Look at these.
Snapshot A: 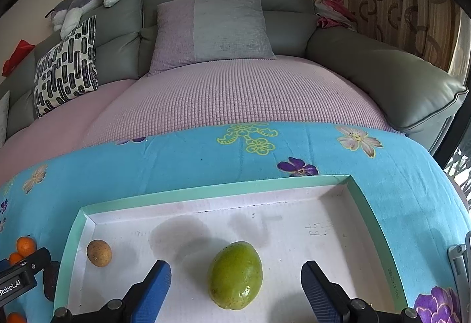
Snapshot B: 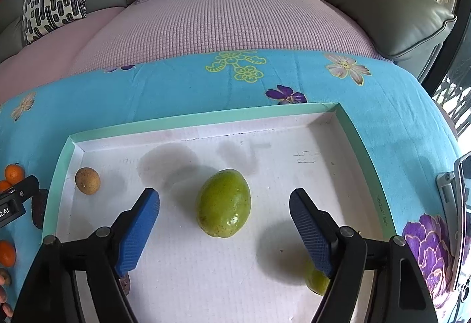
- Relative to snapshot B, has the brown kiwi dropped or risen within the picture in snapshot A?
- dropped
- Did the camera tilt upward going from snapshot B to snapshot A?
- yes
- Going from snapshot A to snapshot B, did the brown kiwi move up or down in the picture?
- up
